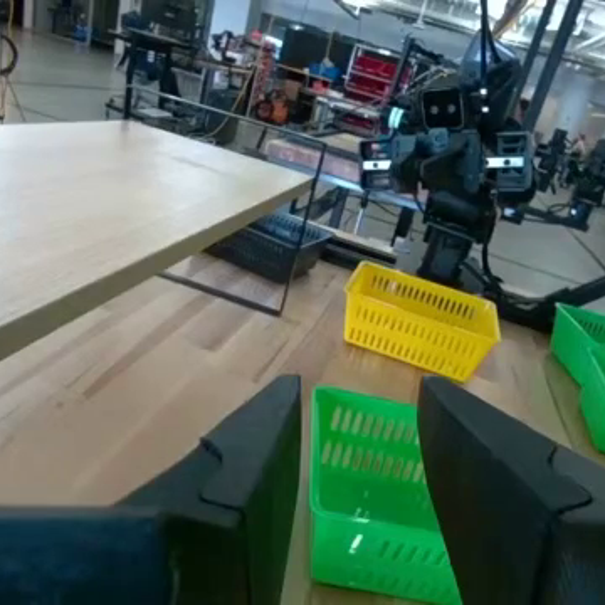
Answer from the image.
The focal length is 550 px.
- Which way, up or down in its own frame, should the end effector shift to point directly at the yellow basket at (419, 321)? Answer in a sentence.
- Move the gripper down.
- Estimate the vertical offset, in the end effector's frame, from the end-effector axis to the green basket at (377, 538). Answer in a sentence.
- Move the gripper 13.0 cm down.
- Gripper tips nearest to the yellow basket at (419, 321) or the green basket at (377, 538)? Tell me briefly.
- The green basket.
